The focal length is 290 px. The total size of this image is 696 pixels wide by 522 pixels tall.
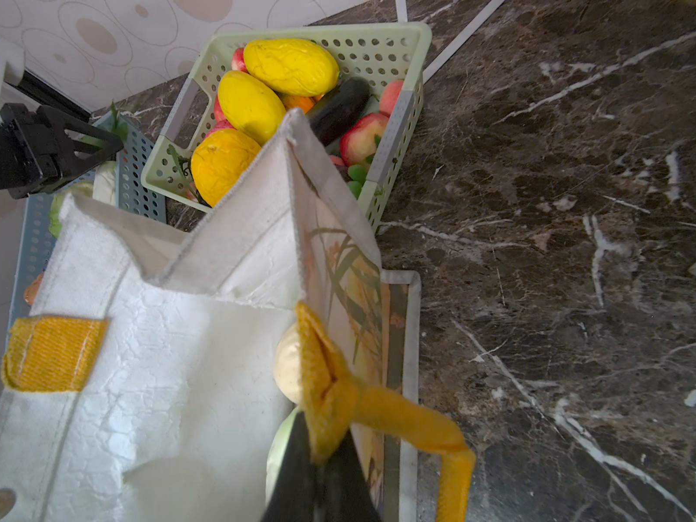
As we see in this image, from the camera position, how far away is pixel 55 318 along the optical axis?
145 mm

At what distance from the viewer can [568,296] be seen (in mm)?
251

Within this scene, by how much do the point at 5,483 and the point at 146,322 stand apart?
11.0 centimetres

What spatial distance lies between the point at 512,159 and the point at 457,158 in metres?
0.048

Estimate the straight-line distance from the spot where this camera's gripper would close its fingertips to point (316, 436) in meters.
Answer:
0.025

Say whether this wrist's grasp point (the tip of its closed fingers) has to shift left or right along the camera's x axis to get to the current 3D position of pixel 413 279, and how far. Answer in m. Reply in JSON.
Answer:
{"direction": "right", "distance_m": 0.071}

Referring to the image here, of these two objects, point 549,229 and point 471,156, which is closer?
point 549,229

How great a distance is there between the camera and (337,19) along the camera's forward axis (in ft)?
1.381

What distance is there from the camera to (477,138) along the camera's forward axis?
308 millimetres

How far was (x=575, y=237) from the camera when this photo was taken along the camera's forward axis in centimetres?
26.0

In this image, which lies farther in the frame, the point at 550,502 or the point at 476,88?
the point at 476,88

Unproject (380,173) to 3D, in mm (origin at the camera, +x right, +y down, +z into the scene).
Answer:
(25, -66, 238)

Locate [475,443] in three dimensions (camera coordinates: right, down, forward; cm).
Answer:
(10.0, 13.6, 24.3)

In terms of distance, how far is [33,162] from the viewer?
251 millimetres

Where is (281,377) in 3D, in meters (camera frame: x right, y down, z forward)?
(-0.059, 0.095, 0.251)

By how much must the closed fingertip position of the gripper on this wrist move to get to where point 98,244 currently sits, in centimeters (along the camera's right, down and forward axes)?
(-11.9, -5.8, 4.6)

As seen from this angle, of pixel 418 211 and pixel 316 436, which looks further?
pixel 418 211

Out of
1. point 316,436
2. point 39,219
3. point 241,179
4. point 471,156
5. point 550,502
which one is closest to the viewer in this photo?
point 316,436

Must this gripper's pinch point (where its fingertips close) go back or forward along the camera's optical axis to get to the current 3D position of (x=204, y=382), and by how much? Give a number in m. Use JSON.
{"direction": "forward", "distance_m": 0.132}

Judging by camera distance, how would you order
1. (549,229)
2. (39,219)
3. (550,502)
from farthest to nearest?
(39,219) > (549,229) > (550,502)

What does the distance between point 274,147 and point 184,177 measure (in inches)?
13.41

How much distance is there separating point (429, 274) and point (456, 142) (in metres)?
0.134

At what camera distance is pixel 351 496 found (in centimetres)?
6.2

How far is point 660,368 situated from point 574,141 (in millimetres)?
180

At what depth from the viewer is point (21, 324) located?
0.456 ft

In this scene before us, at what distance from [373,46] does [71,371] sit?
0.350 m

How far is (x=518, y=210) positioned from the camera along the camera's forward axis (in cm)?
27.9
